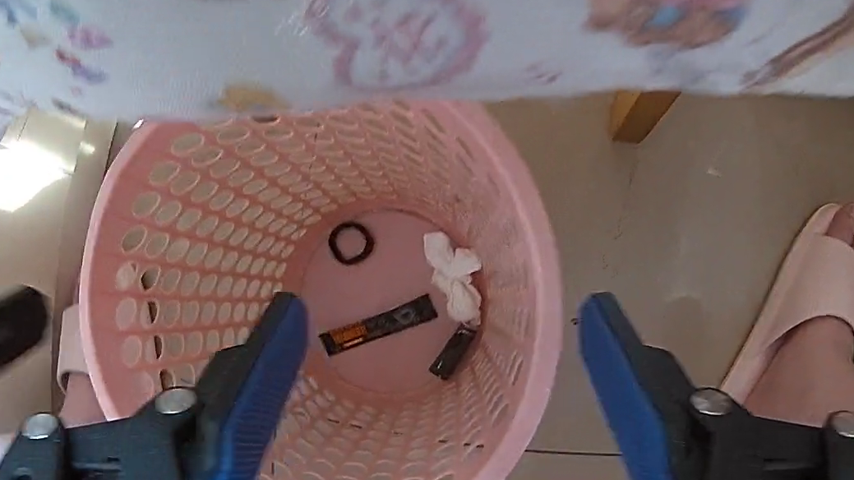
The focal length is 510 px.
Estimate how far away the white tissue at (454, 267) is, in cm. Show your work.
Physical size ≈ 7.4 cm
Edges: (446, 235), (470, 325)
Size in pixels = √((470 - 446)² + (325 - 235)²) = 93 px
Distance = focal length · physical size / size in pixels = 510 · 7.4 / 93 = 40.6 cm
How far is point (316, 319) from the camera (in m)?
0.410
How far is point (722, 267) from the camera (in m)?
0.377
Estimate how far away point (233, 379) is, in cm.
8.1
